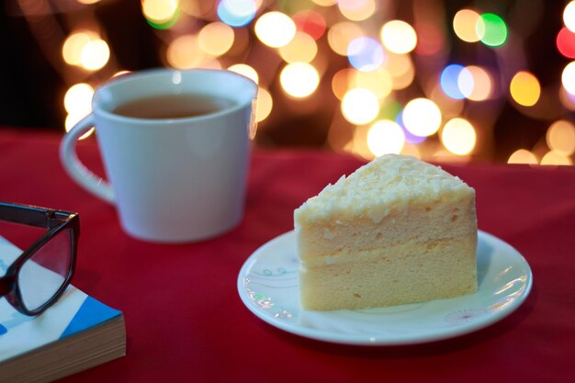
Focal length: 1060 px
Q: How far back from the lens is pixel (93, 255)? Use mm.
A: Approximately 665 mm.
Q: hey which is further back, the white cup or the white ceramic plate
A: The white cup.
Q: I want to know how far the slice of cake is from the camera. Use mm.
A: Approximately 567 mm.
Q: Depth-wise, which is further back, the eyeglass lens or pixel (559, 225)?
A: Pixel (559, 225).
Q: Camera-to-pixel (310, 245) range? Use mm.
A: Approximately 566 mm.
